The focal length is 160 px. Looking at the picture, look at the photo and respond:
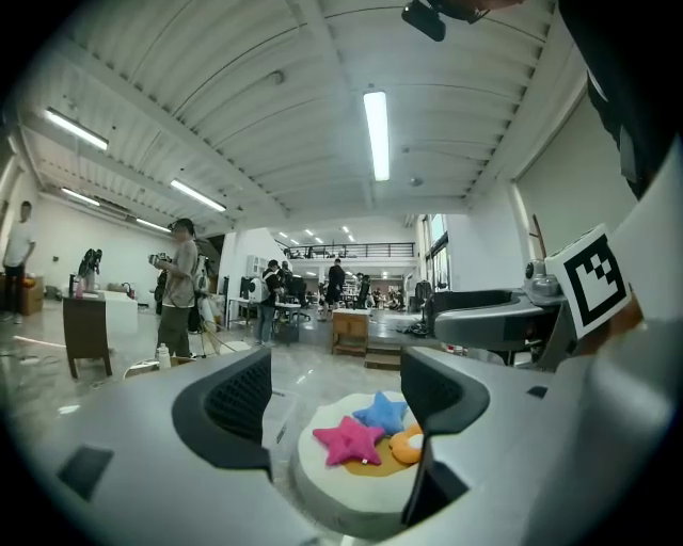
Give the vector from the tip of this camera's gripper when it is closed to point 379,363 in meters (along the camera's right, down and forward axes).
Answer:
(0.559, 1.292, 1.965)

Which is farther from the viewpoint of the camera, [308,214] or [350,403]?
[308,214]

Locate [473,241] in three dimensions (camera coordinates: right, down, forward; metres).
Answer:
(2.562, -0.527, 2.556)

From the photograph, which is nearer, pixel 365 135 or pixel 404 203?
pixel 365 135

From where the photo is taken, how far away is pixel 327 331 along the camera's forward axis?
3103 mm

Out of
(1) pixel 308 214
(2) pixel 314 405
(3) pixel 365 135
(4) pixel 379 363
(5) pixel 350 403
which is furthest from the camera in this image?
(1) pixel 308 214

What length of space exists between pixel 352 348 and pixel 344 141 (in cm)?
311.3

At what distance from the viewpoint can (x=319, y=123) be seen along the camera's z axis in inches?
56.40

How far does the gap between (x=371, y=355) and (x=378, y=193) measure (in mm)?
2826

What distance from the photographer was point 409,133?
4.901 ft

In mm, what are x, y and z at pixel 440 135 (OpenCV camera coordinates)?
(1209, -1604, 1420)

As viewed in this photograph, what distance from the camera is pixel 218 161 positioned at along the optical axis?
5.428 feet

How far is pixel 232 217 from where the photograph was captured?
12.074 feet

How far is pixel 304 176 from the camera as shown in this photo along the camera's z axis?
2.38 m

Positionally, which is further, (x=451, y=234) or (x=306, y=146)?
(x=451, y=234)

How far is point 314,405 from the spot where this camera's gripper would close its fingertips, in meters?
1.66

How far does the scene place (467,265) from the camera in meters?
2.83

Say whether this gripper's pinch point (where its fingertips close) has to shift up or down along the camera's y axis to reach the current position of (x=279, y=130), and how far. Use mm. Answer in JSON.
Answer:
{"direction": "up", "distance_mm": 1691}

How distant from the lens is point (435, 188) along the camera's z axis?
2452 mm

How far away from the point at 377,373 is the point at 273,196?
138.90 inches

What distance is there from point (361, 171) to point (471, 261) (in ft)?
8.81

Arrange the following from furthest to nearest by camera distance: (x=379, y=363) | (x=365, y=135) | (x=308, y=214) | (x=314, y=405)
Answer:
(x=308, y=214) > (x=379, y=363) > (x=365, y=135) > (x=314, y=405)

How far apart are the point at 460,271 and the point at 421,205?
5.927ft

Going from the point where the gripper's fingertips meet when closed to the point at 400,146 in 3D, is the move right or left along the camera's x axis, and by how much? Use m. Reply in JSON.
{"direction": "right", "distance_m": 0.777}

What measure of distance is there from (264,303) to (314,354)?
1246mm

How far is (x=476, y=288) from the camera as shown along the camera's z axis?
247.3 cm

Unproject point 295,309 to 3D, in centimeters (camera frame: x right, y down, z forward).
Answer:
(-87.3, 80.4, 305.6)
